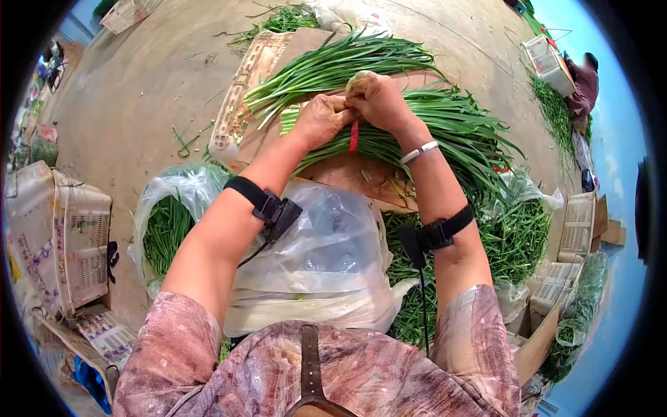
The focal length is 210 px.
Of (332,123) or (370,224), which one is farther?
(370,224)

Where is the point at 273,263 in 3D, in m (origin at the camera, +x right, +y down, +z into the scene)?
(-0.090, 0.088, 0.339)

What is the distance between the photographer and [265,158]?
25.8 centimetres

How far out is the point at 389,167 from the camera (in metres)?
0.40

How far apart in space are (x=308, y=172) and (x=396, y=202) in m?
0.18

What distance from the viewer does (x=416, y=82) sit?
0.41 meters

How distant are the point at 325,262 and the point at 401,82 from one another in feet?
1.42

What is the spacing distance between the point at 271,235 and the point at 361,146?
0.686ft

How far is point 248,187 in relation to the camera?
25.5cm

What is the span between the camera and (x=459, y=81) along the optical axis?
824 millimetres

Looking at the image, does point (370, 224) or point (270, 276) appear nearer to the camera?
point (270, 276)

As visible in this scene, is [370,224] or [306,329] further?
[370,224]

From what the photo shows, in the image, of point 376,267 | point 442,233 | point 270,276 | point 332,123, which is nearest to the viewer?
point 442,233

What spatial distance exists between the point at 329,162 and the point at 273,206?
179 mm

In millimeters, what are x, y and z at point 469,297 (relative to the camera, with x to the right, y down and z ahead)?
(154, 93, 179)

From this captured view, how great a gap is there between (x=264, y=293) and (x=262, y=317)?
0.04 meters

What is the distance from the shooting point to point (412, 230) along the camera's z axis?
290 millimetres

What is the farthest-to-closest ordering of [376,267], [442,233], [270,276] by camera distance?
[376,267] > [270,276] > [442,233]

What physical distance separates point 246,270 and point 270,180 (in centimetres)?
18.9

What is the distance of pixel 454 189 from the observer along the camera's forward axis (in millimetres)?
242

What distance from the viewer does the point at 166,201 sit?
25.63 inches

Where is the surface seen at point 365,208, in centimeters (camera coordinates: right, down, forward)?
(6.8, -0.4, 38.1)

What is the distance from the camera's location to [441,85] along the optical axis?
1.353 ft
